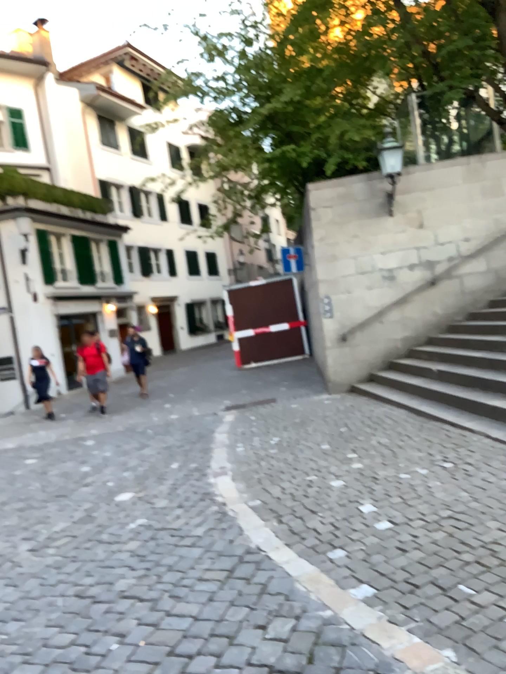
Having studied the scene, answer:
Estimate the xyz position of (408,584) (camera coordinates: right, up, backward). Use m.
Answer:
(0.77, -1.25, -2.79)

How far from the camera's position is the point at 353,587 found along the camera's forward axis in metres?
2.86

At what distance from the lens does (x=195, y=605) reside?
9.54 feet

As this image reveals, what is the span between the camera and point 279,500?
14.4 ft

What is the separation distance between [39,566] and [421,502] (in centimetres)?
257

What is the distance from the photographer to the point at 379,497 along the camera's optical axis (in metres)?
4.03

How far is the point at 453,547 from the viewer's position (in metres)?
3.10

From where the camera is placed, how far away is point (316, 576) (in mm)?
3039

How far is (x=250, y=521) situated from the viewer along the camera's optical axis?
4.05 metres

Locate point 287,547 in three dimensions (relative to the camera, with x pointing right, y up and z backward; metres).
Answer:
(0.22, -1.34, -3.48)

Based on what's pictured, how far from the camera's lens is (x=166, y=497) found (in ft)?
16.1

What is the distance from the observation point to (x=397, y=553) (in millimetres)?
3148

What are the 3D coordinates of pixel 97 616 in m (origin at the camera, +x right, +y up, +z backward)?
(-0.80, -1.49, -2.96)

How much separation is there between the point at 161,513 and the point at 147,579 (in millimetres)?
1207
